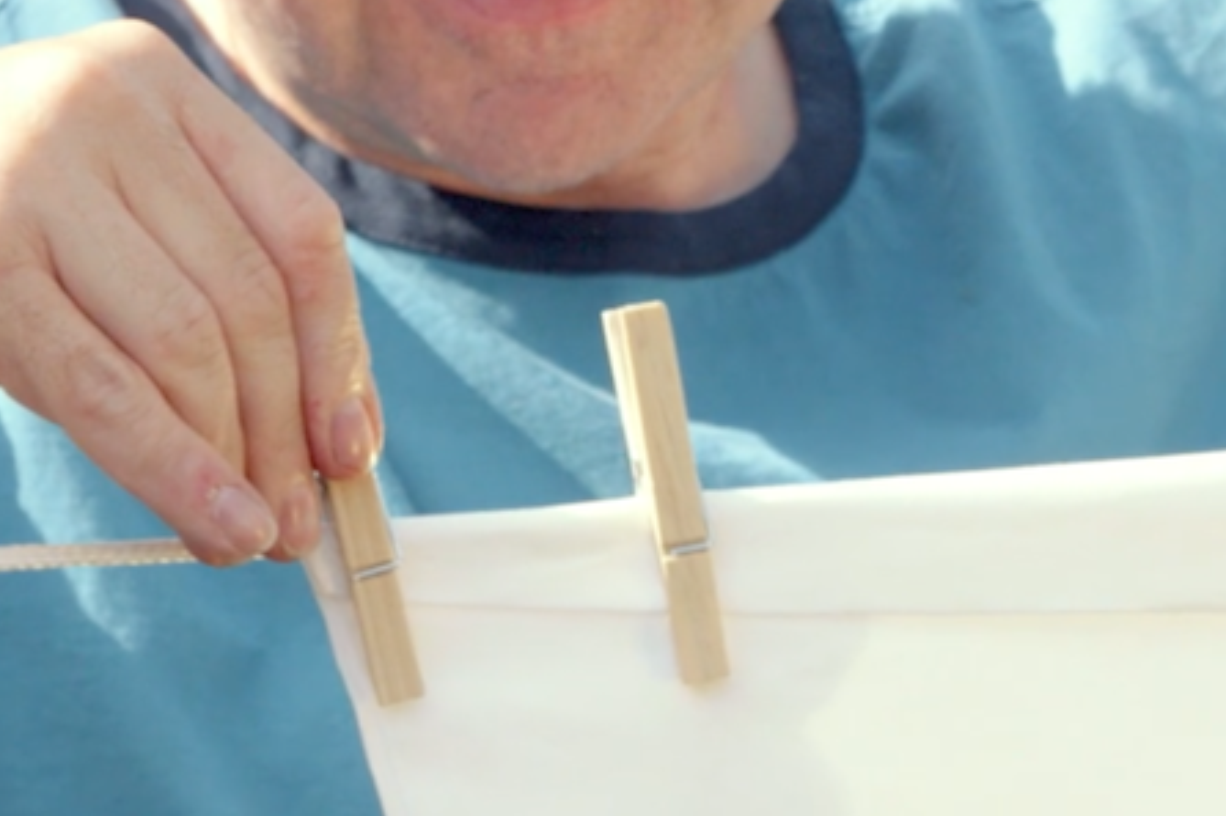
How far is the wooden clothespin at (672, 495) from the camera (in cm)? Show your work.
Edge pixels: (634, 304), (703, 688)
Physical size ~ 10.9 cm
Size in pixels = sqrt((703 - 634)**2 + (688 - 304)**2) = 390 px
Focal length ~ 8370 px
Depth = focal length * physical size / size in pixels = 8370 * 10.9 / 390 = 233.9 cm
